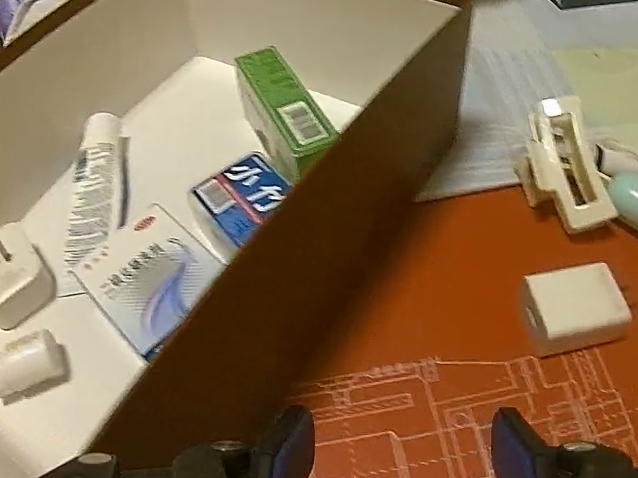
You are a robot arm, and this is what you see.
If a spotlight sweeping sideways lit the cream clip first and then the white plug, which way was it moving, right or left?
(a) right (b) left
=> (b)
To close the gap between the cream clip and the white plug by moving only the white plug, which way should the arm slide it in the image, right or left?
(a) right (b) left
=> (a)
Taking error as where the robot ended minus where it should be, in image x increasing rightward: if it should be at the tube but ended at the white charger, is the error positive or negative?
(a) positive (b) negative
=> (a)
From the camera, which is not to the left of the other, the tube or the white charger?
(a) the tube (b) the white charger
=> (b)
